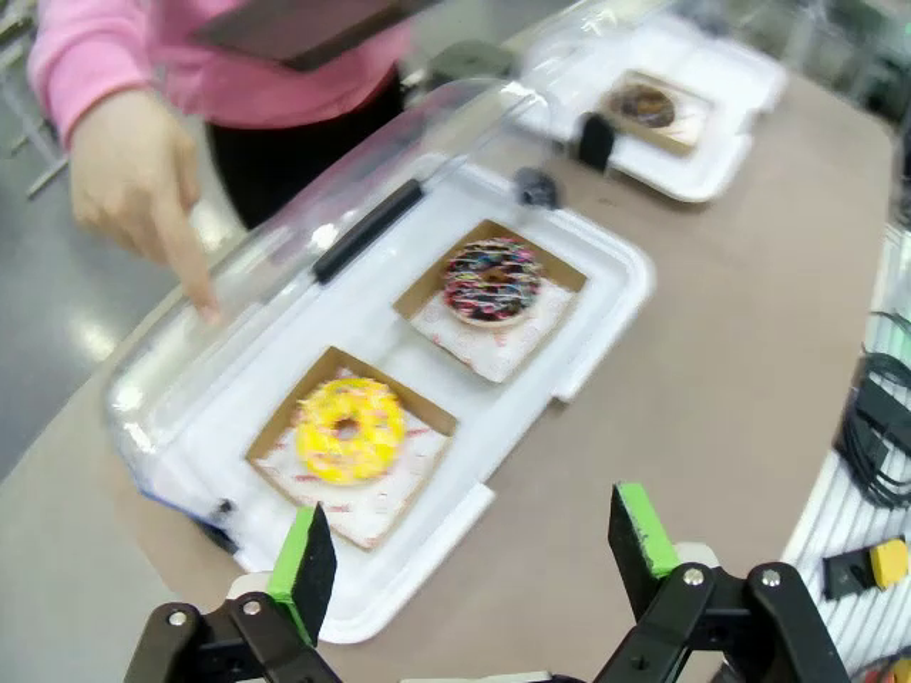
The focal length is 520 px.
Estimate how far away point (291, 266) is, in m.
0.317
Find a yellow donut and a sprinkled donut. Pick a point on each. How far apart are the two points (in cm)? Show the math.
Yellow donut: at (352, 419), depth ≈ 42.8 cm
Sprinkled donut: at (491, 281), depth ≈ 46.8 cm
Gap in the image plane ≈ 17.1 cm
Depth gap = 46.8 - 42.8 = 4.0 cm
Total distance = √(gap in the image plane² + depth gap²) = √(17.1² + 4.0²) = 17.6 cm
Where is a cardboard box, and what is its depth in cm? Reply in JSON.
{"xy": [681, 135], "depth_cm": 59.8}
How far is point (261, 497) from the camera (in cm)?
41.8
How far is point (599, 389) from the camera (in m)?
0.458
